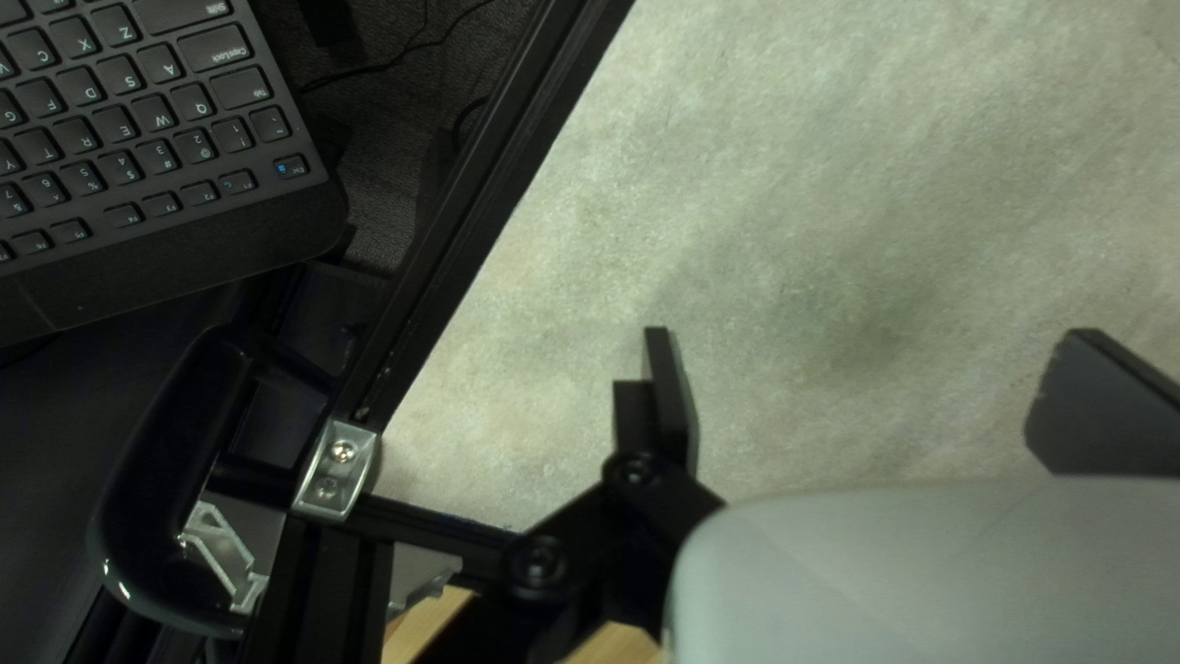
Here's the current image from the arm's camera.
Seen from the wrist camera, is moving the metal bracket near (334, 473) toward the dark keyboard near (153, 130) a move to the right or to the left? left
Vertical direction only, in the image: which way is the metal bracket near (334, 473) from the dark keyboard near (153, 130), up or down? down
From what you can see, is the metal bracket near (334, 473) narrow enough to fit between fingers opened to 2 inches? Yep
